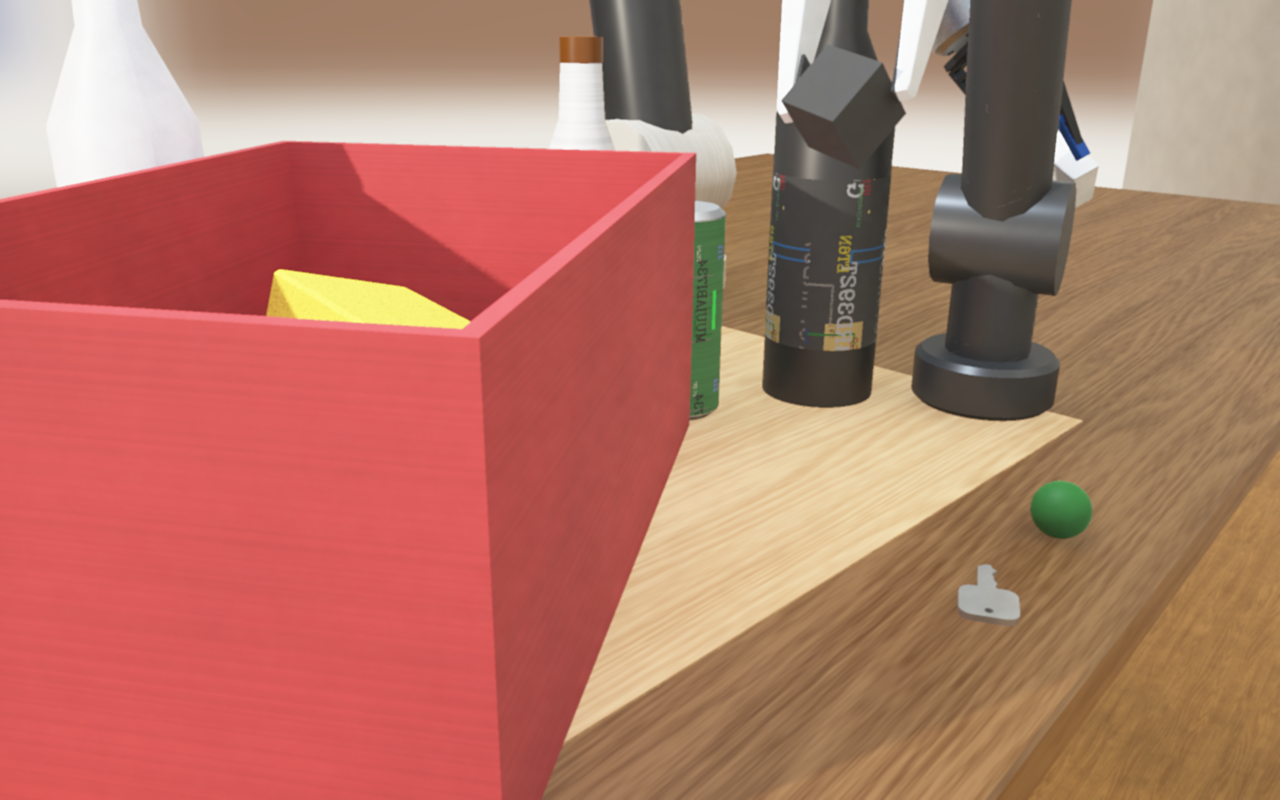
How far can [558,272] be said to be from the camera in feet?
1.02

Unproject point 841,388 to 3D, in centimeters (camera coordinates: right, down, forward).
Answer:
(13.4, -0.8, 68.2)

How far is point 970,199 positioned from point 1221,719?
1578 millimetres

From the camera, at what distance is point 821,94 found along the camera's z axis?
31.9 centimetres

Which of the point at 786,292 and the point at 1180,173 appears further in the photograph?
the point at 1180,173

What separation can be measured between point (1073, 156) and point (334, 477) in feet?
1.98

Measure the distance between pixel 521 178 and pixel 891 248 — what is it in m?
0.67

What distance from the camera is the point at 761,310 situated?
921mm

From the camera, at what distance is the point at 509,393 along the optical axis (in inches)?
10.70

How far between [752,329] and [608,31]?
0.29 metres

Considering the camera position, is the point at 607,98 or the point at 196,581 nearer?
the point at 196,581

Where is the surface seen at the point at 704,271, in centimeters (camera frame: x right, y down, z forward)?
(3.9, -7.8, 62.6)

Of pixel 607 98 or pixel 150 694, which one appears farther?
pixel 607 98

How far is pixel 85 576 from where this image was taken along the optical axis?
293mm

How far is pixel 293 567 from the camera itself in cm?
27.8

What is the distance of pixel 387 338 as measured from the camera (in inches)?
9.82

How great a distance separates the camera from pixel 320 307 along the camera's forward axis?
0.45m
